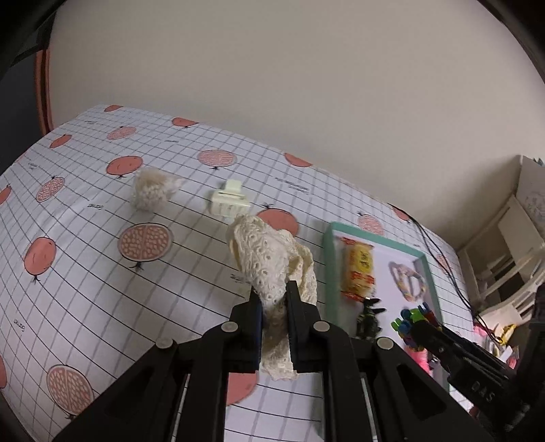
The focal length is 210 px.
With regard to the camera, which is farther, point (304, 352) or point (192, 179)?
point (192, 179)

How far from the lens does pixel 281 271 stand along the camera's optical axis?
103 mm

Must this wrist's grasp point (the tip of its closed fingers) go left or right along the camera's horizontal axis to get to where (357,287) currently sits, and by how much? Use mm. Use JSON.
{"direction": "right", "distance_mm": 111}

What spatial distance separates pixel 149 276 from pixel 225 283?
0.09 m

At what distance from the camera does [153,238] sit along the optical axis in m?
0.23

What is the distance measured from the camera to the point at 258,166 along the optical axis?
387mm

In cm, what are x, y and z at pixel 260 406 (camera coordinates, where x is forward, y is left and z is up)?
(15.3, 1.1, -16.9)

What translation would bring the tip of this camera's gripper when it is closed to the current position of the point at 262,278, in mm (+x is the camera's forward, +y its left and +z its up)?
(-33, 4, 14)

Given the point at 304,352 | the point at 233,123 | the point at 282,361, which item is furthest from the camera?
the point at 233,123

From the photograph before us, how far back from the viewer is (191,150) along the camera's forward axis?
14.33 inches

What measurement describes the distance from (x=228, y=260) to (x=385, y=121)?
0.44 m

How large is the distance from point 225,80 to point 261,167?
0.826 feet

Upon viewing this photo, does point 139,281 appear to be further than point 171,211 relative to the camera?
No

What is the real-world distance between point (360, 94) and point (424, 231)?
367 mm

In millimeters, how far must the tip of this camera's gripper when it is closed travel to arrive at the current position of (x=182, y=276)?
131

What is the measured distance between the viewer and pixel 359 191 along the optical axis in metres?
0.45

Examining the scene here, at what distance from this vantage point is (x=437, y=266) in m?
0.38

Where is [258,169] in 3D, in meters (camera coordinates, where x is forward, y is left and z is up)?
(0.379, 0.024, 0.121)

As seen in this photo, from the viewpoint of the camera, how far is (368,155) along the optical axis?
1.436 ft

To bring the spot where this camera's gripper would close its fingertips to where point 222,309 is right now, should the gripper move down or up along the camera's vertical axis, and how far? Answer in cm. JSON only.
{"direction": "down", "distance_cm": 4.6}

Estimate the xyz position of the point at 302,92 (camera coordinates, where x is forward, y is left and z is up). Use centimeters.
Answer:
(38.1, -6.8, 31.1)

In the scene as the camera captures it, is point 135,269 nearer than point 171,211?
Yes

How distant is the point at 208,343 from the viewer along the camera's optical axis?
6.6 centimetres

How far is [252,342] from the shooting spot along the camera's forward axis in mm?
72

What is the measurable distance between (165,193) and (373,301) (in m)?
0.31

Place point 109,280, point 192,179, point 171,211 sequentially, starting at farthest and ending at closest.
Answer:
point 192,179 > point 171,211 > point 109,280

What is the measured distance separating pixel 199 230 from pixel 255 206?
0.10 m
